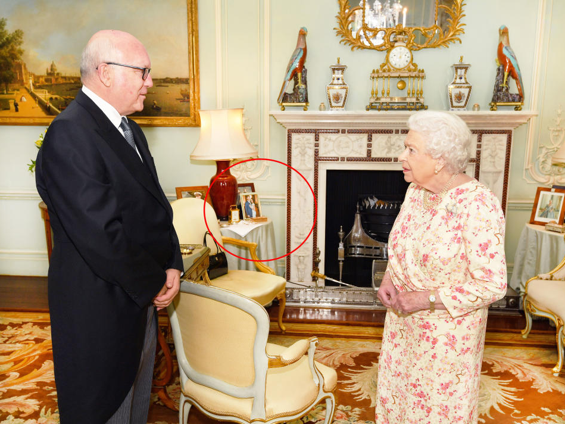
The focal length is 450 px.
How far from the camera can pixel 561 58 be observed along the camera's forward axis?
3825 mm

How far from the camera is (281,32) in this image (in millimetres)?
3986

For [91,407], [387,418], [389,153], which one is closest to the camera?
[91,407]

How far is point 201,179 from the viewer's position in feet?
14.1

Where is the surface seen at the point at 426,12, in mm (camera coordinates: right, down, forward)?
(1232, -1703, 3828)

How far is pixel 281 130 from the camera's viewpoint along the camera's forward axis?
13.6 feet

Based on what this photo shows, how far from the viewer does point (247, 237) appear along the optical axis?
11.7ft

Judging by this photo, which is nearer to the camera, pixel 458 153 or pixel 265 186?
pixel 458 153

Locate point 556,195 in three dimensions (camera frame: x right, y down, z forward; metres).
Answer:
(2.22, -0.13, 3.63)

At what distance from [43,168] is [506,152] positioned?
3.67 m

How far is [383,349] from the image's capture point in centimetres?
170

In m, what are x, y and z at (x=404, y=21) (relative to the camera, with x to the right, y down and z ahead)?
(1.05, -1.63, 3.84)

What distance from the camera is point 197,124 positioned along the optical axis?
13.6 ft

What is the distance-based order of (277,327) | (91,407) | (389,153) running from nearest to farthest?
(91,407), (277,327), (389,153)

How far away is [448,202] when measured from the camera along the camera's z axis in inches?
57.7

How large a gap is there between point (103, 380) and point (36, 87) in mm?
3715

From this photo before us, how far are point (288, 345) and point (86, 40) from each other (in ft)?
10.7

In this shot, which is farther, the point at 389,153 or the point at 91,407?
the point at 389,153

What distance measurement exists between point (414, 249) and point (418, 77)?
2787 millimetres

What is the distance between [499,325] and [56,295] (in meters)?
3.10

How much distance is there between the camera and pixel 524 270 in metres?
3.63

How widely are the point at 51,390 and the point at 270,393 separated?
5.01 feet
